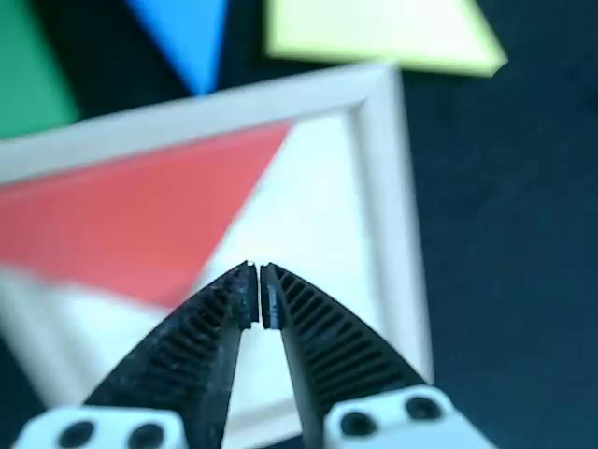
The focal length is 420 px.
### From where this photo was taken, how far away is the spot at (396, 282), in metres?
0.162

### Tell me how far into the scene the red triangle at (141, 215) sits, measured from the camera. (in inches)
5.1

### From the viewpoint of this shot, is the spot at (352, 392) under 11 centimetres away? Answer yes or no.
yes

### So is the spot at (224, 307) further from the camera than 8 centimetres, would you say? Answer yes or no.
yes

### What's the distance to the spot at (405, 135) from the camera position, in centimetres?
14.4

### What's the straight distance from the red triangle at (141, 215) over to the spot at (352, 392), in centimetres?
8.1

